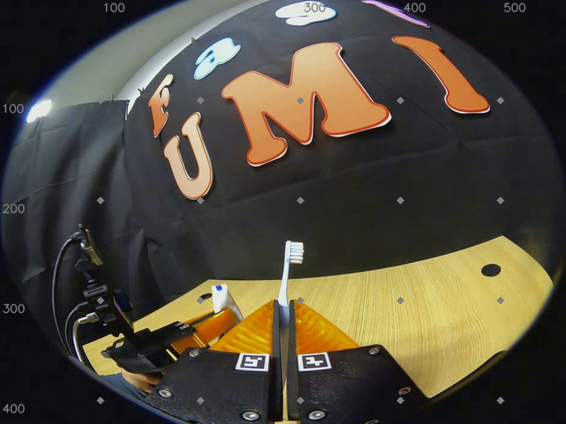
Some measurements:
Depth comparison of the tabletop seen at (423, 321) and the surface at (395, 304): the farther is the surface at (395, 304).
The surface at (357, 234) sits 0.421 m from the camera.
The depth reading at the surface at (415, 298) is 0.269 m.
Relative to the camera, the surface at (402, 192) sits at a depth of 0.342 m.
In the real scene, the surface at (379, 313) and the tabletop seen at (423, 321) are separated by 0.092 m, point to point.
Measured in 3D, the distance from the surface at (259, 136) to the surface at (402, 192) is 0.352 m.
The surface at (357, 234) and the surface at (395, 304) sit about 0.200 m from each other.
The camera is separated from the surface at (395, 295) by 0.308 m.
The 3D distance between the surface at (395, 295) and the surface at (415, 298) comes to 0.047 m.
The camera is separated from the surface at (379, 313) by 0.276 m.
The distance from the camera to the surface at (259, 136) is 0.430 m.
